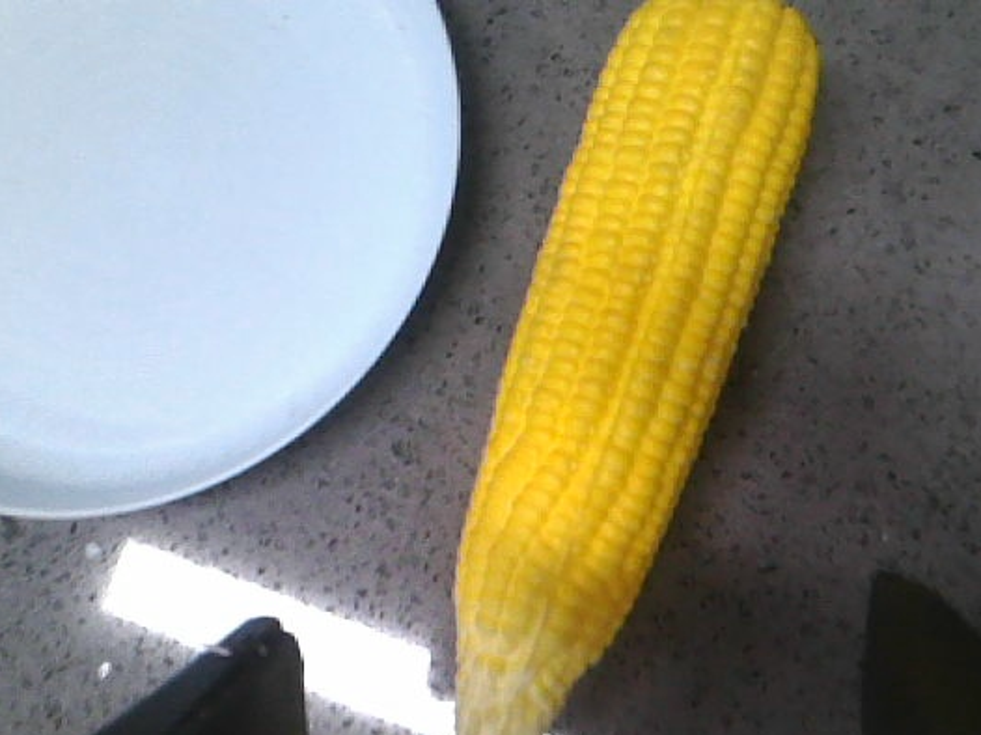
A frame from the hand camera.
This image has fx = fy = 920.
**how much do we shift the wrist sideways to center the fingers on the plate at column 219, row 178
(in cm)**
9.9 centimetres to the left

**Distance the end effector must still advance to draw level with the plate at column 219, row 178 in cm?**
~15.6 centimetres

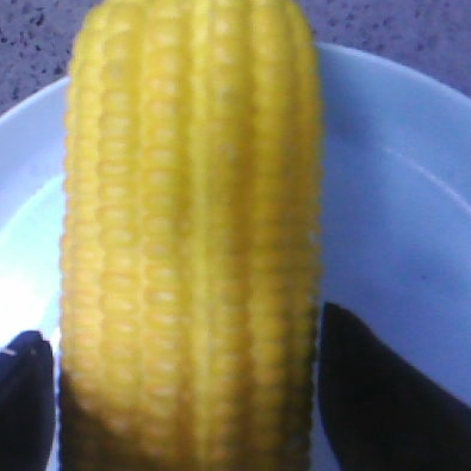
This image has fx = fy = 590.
**how much do we shift the wrist sideways to center the fingers on the plate at column 442, row 208
(in cm)**
6.2 centimetres to the right

**Distance the end effector must still advance to draw level with the plate at column 442, row 208 in cm?**
~3.9 centimetres

